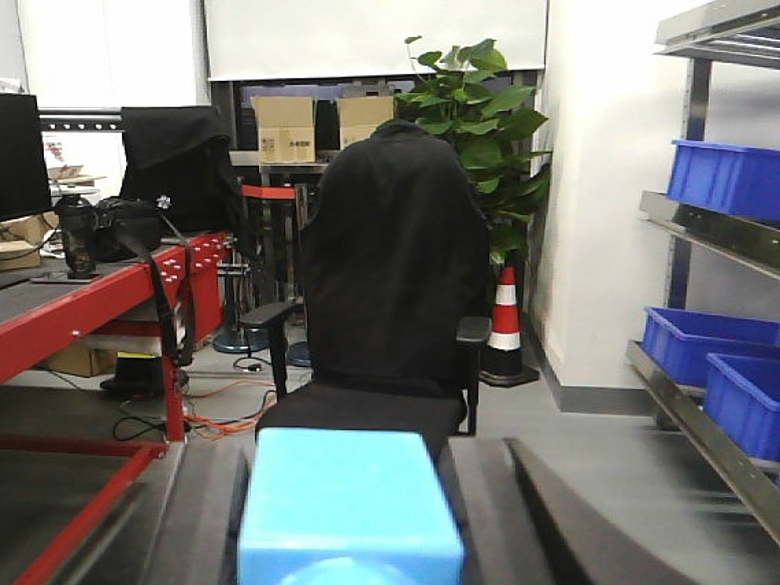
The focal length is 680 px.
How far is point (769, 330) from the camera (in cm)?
213.6
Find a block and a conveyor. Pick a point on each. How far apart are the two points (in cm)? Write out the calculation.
Block: pixel (350, 507), depth ≈ 8.5 cm
Conveyor: pixel (26, 341), depth ≈ 138.6 cm
Difference across the image ≈ 63.7 cm
Depth difference = 138.6 − 8.5 = 130.1 cm
Total distance = √(difference across the image² + depth difference²) = √(63.7² + 130.1²) = 144.9 cm
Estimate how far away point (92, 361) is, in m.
2.954
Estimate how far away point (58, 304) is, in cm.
150.0
